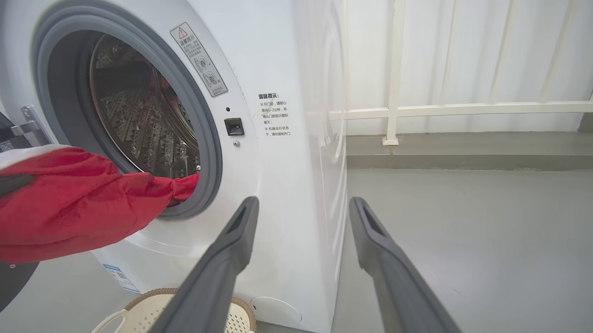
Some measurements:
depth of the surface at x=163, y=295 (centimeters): 46.5
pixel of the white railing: x=394, y=111
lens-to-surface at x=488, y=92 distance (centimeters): 104.1
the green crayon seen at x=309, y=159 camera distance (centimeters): green crayon not found
